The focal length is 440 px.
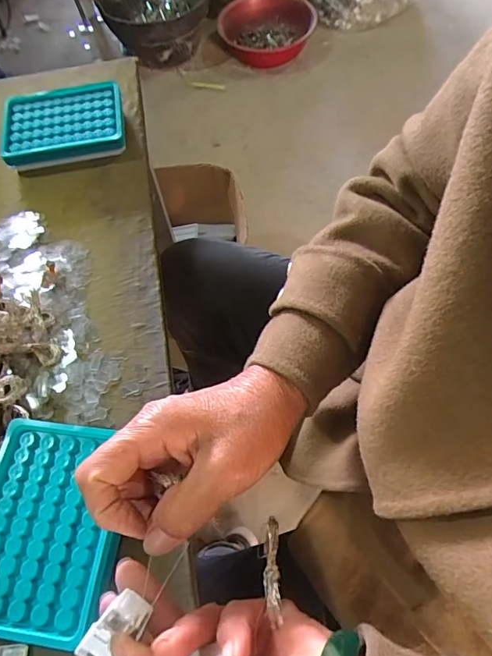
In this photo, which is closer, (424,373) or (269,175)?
(424,373)

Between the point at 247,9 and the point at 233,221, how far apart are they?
0.977 metres

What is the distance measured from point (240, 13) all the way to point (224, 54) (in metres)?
0.160

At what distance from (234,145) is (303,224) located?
380mm

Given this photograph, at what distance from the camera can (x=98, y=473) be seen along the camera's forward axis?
209 mm

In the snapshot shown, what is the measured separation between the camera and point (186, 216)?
115.9cm

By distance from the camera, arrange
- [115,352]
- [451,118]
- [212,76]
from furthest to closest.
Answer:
[212,76] → [115,352] → [451,118]

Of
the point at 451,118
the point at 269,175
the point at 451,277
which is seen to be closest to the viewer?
the point at 451,277

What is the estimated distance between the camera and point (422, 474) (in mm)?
198

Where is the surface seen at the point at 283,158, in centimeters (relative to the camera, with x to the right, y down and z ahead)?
(12.3, -56.1, 144.8)

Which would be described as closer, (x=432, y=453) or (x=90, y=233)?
(x=432, y=453)

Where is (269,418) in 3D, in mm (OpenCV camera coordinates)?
(13, 49, 238)

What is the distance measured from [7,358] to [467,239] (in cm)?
35.7

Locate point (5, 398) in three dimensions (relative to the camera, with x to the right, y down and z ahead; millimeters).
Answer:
(-186, 54, 338)

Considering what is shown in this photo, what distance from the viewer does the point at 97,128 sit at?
46.6 cm

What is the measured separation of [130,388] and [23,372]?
0.097 meters

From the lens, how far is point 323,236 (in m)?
0.319

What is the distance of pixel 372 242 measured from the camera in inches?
11.73

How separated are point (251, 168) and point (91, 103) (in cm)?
94.3

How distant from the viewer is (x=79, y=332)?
387mm

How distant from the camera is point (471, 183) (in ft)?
0.580

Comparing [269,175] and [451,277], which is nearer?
[451,277]

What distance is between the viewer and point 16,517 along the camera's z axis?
11.72 inches
